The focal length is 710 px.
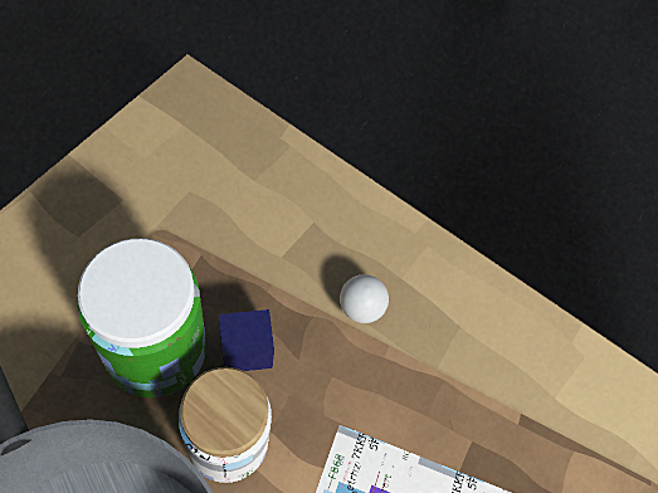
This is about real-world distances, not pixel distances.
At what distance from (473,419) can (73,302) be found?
14.26 inches

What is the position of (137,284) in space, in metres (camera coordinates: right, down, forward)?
(-0.134, 0.027, 0.495)

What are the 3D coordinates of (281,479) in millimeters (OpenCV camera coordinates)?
(-39, 187, 572)

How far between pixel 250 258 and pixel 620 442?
357 mm

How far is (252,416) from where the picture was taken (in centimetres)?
49.0

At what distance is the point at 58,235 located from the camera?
2.138 ft

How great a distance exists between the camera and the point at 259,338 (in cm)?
57.7

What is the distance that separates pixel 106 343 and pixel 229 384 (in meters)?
0.090

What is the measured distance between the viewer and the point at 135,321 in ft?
1.582

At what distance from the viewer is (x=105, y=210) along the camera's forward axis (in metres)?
0.669

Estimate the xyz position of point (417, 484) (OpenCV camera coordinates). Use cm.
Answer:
(7.0, 19.2, 58.2)

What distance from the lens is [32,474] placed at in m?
0.517

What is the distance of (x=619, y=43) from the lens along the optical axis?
6.083 feet

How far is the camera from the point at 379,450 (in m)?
0.591

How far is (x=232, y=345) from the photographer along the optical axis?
22.50 inches
